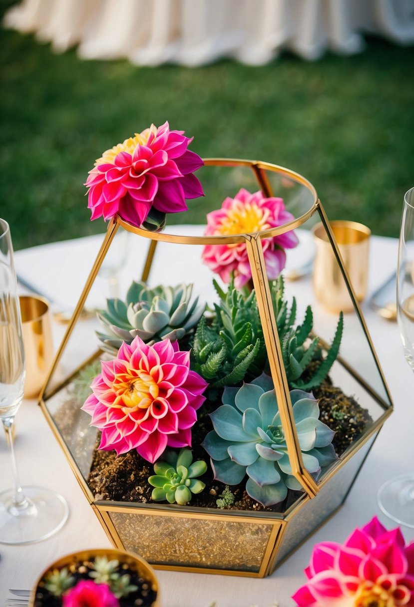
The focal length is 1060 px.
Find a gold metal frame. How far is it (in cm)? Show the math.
Position in the image: (273, 362)
Opposite edges: (212, 571), (248, 161)
Apparent span = √((248 - 212)² + (571 - 161)²) = 412 px
Actual span ≈ 27.1 cm
Distance = focal length × actual span / apparent span = 1060 × 27.1 / 412 = 69.7 cm
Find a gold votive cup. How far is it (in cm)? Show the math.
Position in the image: (36, 342)
Opposite edges: (34, 296), (37, 396)
Apparent span = √((37 - 34)² + (396 - 296)²) = 100 px
Actual span ≈ 8.5 cm
Distance = focal length × actual span / apparent span = 1060 × 8.5 / 100 = 90.1 cm
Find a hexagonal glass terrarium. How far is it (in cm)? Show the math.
Position in the image: (247, 368)
Opposite edges: (192, 569), (256, 162)
Apparent span = √((256 - 192)² + (569 - 162)²) = 412 px
Actual span ≈ 29.2 cm
Distance = focal length × actual span / apparent span = 1060 × 29.2 / 412 = 75.1 cm
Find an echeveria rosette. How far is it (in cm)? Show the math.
Position in the image: (264, 441)
Opposite edges: (208, 432), (335, 454)
Apparent span = √((335 - 208)² + (454 - 432)²) = 129 px
Actual span ≈ 8.7 cm
Distance = focal length × actual span / apparent span = 1060 × 8.7 / 129 = 71.5 cm
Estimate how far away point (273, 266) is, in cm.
85.0
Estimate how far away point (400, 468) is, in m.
0.825
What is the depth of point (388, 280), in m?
1.069
